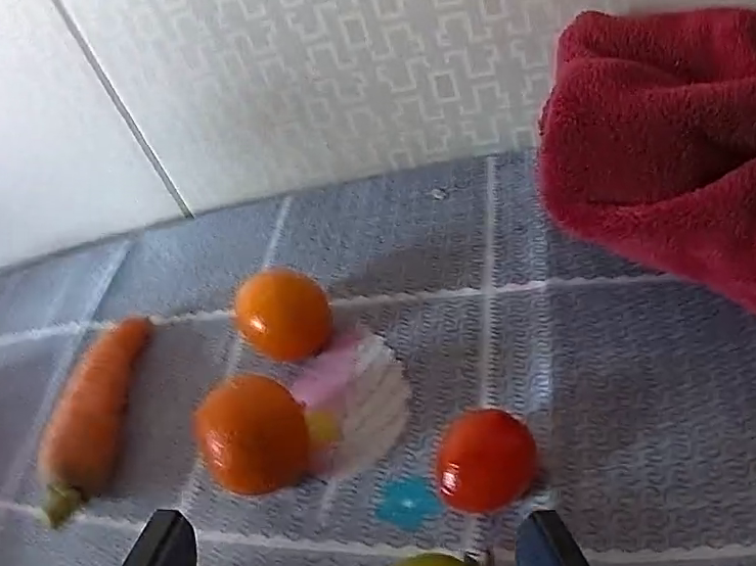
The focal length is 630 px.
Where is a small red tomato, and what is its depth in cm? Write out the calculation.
Location: (489, 452)
Edge pixels: (481, 408), (489, 511)
Size in the image = √((489 - 481)² + (511 - 408)²) = 103 px
Physical size ≈ 2.9 cm
Distance from the camera = focal length · physical size / size in the image = 630 · 2.9 / 103 = 17.7 cm
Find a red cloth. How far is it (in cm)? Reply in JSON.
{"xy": [682, 143], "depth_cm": 16.5}
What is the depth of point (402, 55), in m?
0.26
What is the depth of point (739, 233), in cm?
15.7
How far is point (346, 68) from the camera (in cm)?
27.2
